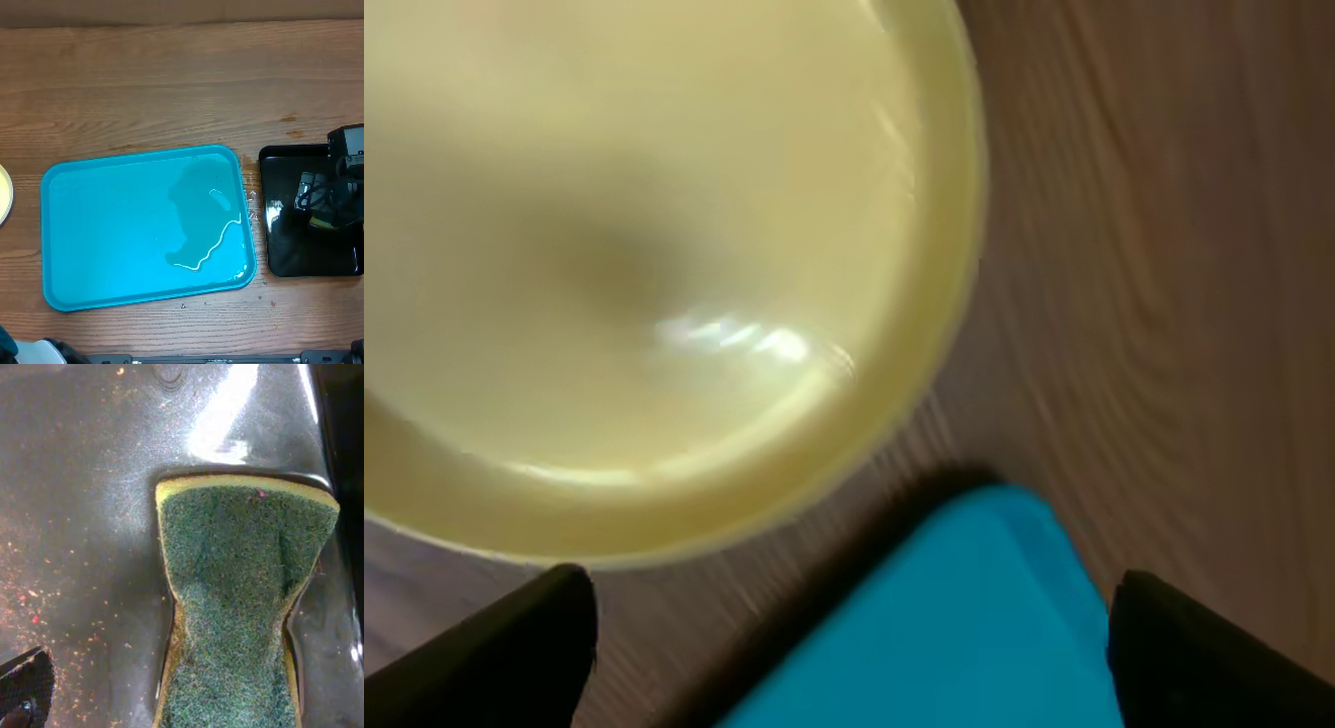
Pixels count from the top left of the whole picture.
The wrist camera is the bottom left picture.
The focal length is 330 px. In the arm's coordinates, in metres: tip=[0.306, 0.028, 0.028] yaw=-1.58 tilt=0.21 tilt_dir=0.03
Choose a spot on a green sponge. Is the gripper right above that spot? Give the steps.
Green sponge: pixel (238, 588)
Spot straight below the gripper: (210, 641)
Gap right in the image ≈ 0.010 m
Gap up in the image ≈ 0.018 m
Image right, in the arm's axes = (cos(yaw), sin(yaw)) = (cos(-1.58), sin(-1.58)) = (-0.009, -1.000)
Image up, in the arm's axes = (-sin(yaw), cos(yaw)) = (1.000, -0.009)
Move = gap right × image right + gap up × image up = 0.010 × (-0.009, -1.000) + 0.018 × (1.000, -0.009) = (0.018, -0.010) m
New position = tip + move = (0.306, 0.028) + (0.018, -0.010) = (0.324, 0.018) m
Distance to move = √(0.018² + (-0.010)²) = 0.021 m
Lined up (within 0.02 m)? 0.021 ≥ 0.02, so no
